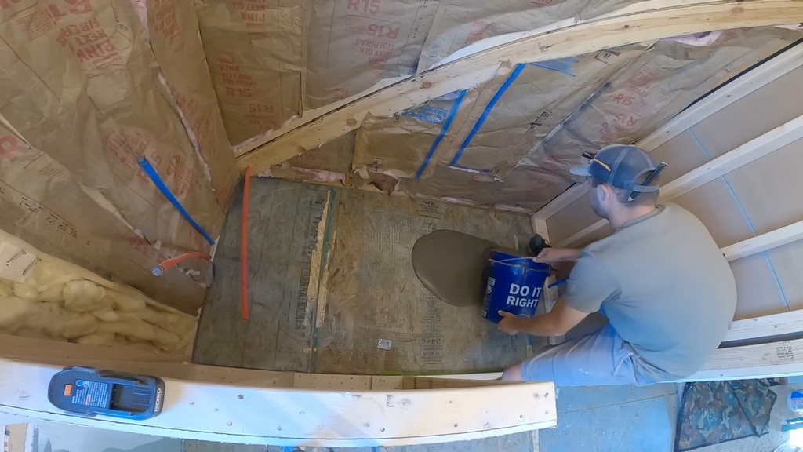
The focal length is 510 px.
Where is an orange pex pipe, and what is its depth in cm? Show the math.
Position in the image: (245, 249)
Endpoints: (243, 319), (246, 166)
Apparent size = sqrt((246 - 243)^2 + (319 - 166)^2) = 153 px
Real size ≈ 65.4 cm
Depth = focal length * real size / apparent size = 510 * 65.4 / 153 = 218.0 cm
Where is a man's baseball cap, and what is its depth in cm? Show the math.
Position in the image: (622, 168)
Endpoints: (573, 166), (658, 172)
Apparent size = sqrt((658 - 573)^2 + (172 - 166)^2) = 85 px
Real size ≈ 30.8 cm
Depth = focal length * real size / apparent size = 510 * 30.8 / 85 = 184.8 cm
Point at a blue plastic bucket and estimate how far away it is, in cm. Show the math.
Position in the image: (513, 286)
Endpoints: (491, 321), (531, 257)
Apparent size = sqrt((531 - 491)^2 + (321 - 257)^2) = 75 px
Real size ≈ 34.8 cm
Depth = focal length * real size / apparent size = 510 * 34.8 / 75 = 236.6 cm
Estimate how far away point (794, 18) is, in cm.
165.6
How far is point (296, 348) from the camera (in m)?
2.27
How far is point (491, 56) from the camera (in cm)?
181.7
